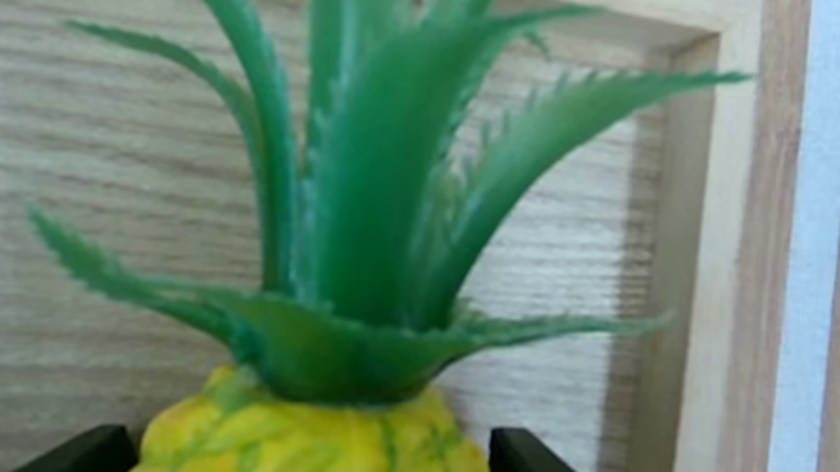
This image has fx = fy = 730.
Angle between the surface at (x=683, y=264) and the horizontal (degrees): 84
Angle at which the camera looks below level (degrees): 78
